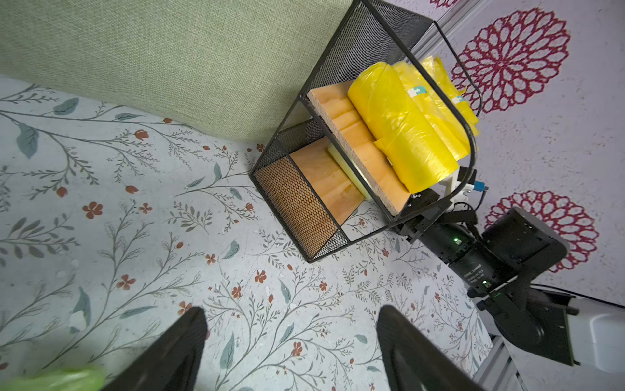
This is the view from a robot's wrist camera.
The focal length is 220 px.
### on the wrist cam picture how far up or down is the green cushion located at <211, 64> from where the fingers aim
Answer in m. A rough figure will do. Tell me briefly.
Should be 0.10 meters up.

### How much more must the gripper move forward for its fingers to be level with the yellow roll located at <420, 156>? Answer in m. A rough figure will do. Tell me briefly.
The yellow roll located at <420, 156> is 0.15 meters ahead.

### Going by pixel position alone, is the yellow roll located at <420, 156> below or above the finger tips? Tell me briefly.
The yellow roll located at <420, 156> appears above the finger tips in the photo.

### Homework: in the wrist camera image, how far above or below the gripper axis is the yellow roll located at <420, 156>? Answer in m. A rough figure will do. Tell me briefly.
Just 0.02 meters up.

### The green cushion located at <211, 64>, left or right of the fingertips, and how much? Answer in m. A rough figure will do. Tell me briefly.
Close to 0.08 meters left.

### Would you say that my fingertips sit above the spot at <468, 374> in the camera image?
Yes.

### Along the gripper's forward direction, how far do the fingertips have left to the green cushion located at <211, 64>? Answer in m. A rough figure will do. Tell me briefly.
Around 0.19 meters to go.

